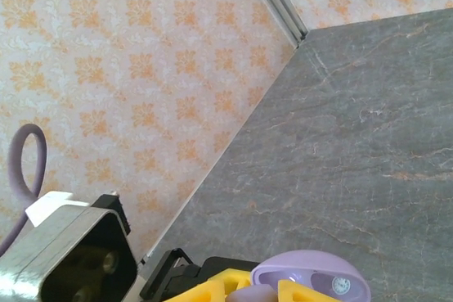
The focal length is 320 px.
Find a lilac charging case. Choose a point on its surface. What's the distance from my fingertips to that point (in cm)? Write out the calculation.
Where the fingertips would meet: pixel (254, 296), depth ≈ 9.3 cm
Lilac charging case: pixel (321, 271), depth ≈ 11.9 cm
Forward = object depth - fingertip depth = 11.9 - 9.3 = 2.6 cm
Right of the fingertips ≈ 2.5 cm
Down from the fingertips ≈ 0.0 cm
Straight-line distance = √(forward² + right² + down²) = √(2.6² + 2.5² + 0.0²) = 3.6 cm
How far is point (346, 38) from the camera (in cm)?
64.1
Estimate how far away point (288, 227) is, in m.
0.465
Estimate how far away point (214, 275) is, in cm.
15.9
